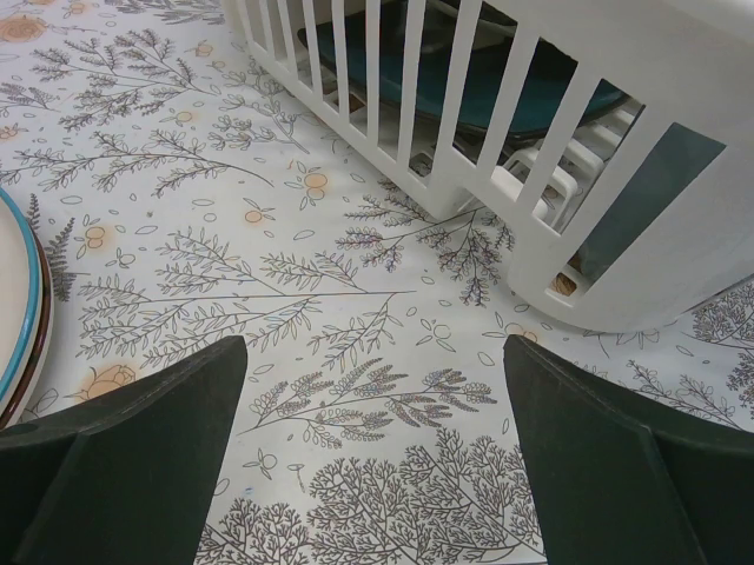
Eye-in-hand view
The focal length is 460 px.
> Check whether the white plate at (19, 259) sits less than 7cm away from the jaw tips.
no
